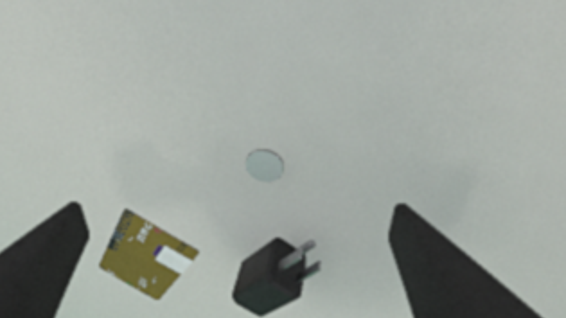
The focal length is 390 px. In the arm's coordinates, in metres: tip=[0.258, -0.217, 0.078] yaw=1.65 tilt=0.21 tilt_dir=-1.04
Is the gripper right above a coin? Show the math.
Coin: pixel (265, 166)
Where the gripper would land: (267, 130)
Offset right in the image: about 0.000 m
Offset up in the image: about -0.018 m
Image right, in the arm's axes = (cos(yaw), sin(yaw)) = (cos(1.65), sin(1.65)) = (-0.079, 0.997)
Image up, in the arm's axes = (-sin(yaw), cos(yaw)) = (-0.997, -0.079)
Move = offset right * image right + offset up * image up = 0.000 * (-0.079, 0.997) + (-0.018) * (-0.997, -0.079) = (0.018, 0.001) m
Target = tip + move = (0.258, -0.217) + (0.018, 0.001) = (0.276, -0.216) m
Distance to move = sqrt(0.018^2 + 0.001^2) = 0.018 m
Lined up (within 0.02 m)? 0.018 < 0.02, so yes
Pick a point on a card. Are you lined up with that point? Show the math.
Card: pixel (146, 256)
Where the gripper would land: (267, 130)
Offset right in the image: about -0.082 m
Offset up in the image: about -0.108 m
Image right, in the arm's axes = (cos(yaw), sin(yaw)) = (cos(1.65), sin(1.65)) = (-0.079, 0.997)
Image up, in the arm's axes = (-sin(yaw), cos(yaw)) = (-0.997, -0.079)
Move = offset right * image right + offset up * image up = -0.082 * (-0.079, 0.997) + (-0.108) * (-0.997, -0.079) = (0.114, -0.073) m
Target = tip + move = (0.258, -0.217) + (0.114, -0.073) = (0.372, -0.290) m
Distance to move = sqrt(0.114^2 + (-0.073)^2) = 0.135 m
Lined up (within 0.02 m)? 0.135 >= 0.02, so no
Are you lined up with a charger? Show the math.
Charger: pixel (272, 277)
Where the gripper would land: (267, 130)
Offset right in the image: about 0.008 m
Offset up in the image: about -0.067 m
Image right, in the arm's axes = (cos(yaw), sin(yaw)) = (cos(1.65), sin(1.65)) = (-0.079, 0.997)
Image up, in the arm's axes = (-sin(yaw), cos(yaw)) = (-0.997, -0.079)
Move = offset right * image right + offset up * image up = 0.008 * (-0.079, 0.997) + (-0.067) * (-0.997, -0.079) = (0.066, 0.013) m
Target = tip + move = (0.258, -0.217) + (0.066, 0.013) = (0.324, -0.204) m
Distance to move = sqrt(0.066^2 + 0.013^2) = 0.067 m
Lined up (within 0.02 m)? 0.067 >= 0.02, so no
